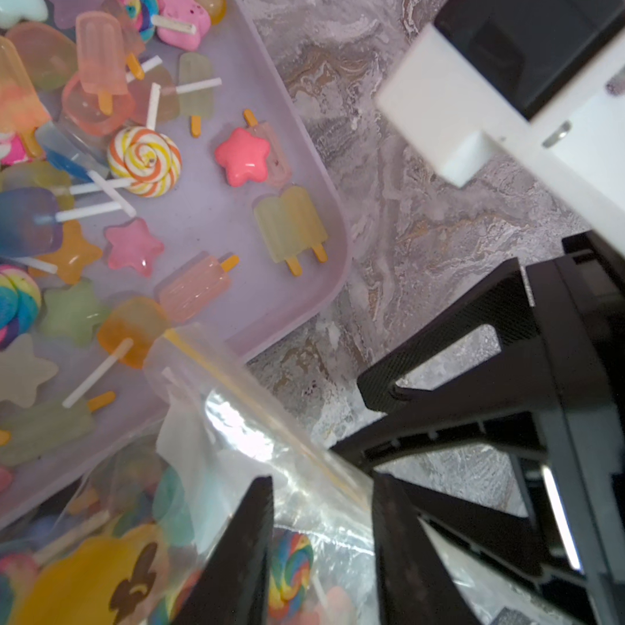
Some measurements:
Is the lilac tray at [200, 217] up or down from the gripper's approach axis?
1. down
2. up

2.

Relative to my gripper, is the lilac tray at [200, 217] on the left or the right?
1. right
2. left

2.

